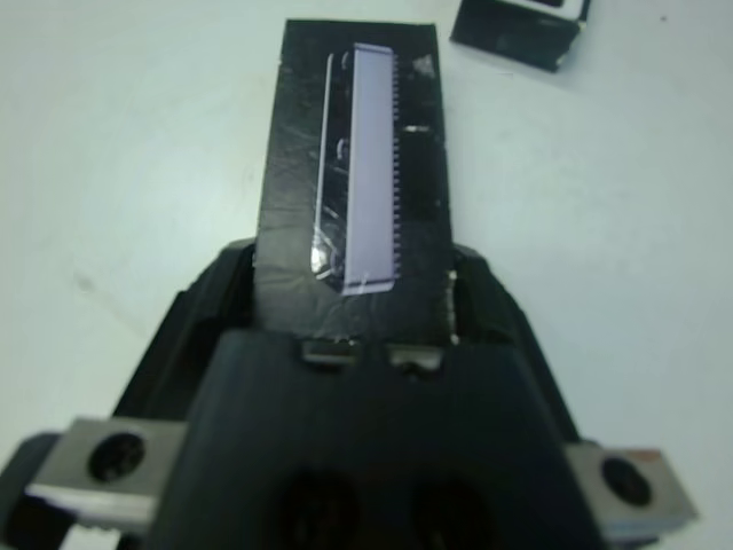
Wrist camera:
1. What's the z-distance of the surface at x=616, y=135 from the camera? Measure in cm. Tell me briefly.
Its depth is about 13.9 centimeters.
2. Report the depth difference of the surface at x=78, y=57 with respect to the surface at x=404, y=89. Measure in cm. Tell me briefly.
4.0 centimeters, approximately.
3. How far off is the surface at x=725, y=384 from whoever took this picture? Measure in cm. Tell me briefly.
The surface at x=725, y=384 sits about 10.9 centimeters away.
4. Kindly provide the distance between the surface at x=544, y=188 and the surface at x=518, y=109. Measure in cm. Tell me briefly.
~3.9 centimeters
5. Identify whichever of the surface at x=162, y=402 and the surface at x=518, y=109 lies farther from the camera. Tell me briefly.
the surface at x=518, y=109
